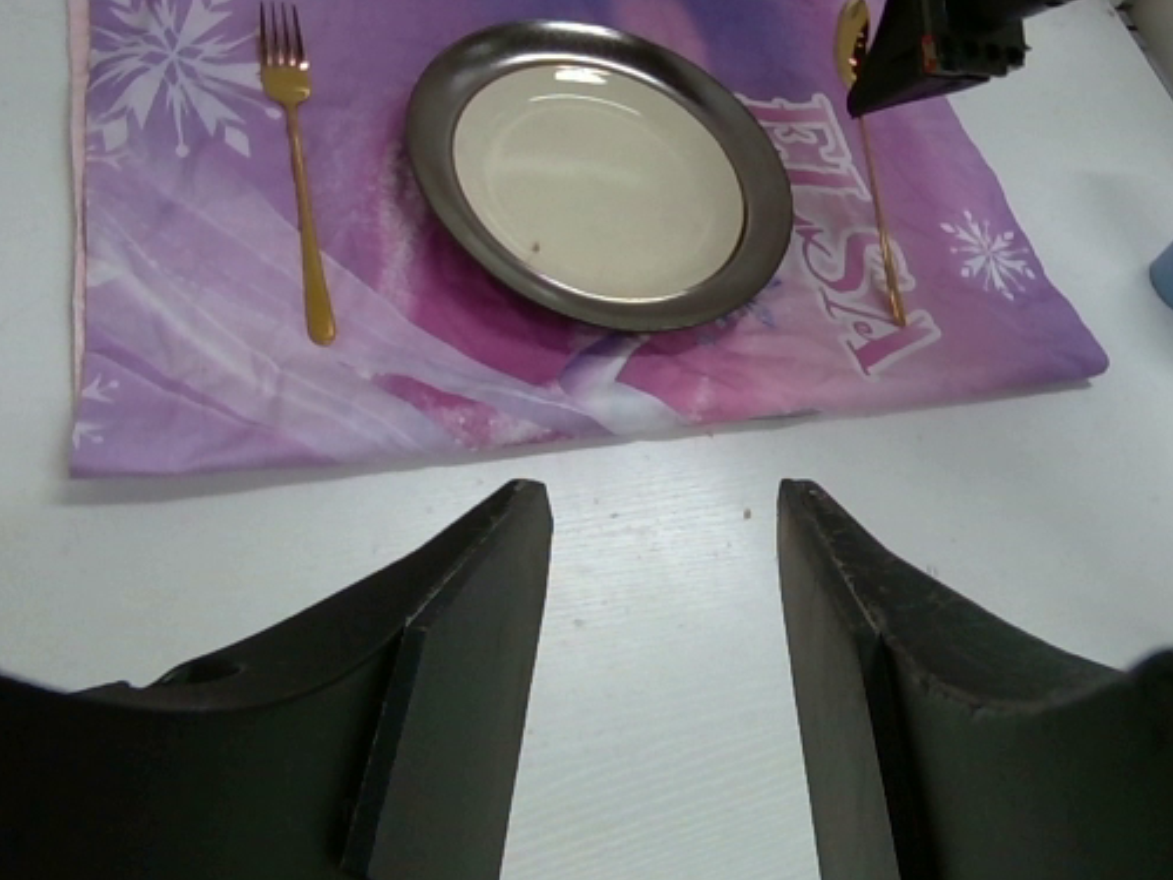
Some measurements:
From the lens, the placemat at (200, 369) is about 40 centimeters away.
The true width of the plate at (580, 158) is 22 centimeters.
A string stretched from the placemat at (200, 369) to the gold fork at (282, 55) would measure 20 centimeters.
